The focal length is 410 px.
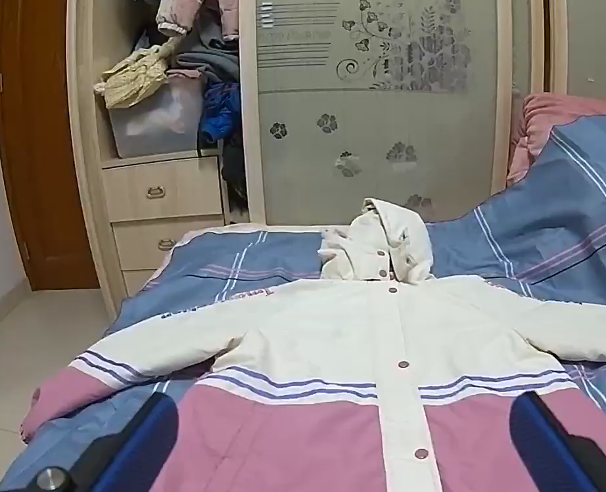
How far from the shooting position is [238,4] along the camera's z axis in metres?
1.016

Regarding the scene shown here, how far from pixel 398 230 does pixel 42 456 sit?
28.60 inches

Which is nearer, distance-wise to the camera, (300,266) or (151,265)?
(300,266)

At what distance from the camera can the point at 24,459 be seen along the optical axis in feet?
1.244

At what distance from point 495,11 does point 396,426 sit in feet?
3.890

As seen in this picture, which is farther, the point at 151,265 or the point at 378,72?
the point at 151,265

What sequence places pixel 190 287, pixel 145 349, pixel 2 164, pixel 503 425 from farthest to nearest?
pixel 2 164
pixel 190 287
pixel 145 349
pixel 503 425

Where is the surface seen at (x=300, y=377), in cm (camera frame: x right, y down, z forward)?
(-0.5, 17.1, 51.2)

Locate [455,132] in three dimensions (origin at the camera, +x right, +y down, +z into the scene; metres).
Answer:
(0.450, -0.350, 1.126)

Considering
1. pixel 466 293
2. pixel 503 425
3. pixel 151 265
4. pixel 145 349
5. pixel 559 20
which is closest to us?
pixel 503 425

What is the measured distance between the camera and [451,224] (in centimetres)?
102.3

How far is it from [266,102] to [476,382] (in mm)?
938

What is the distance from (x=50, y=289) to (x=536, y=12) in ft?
8.294

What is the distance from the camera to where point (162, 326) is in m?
0.614

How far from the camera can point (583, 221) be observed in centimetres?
68.0

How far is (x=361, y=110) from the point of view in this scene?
1.120m

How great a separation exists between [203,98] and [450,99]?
0.749 m

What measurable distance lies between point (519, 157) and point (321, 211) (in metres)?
0.609

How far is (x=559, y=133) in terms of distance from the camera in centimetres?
80.0

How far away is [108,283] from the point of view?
1.344 m

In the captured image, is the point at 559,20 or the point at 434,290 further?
the point at 559,20

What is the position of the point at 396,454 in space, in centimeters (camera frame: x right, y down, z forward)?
(9.6, 21.8, 37.7)

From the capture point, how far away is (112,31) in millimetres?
1213
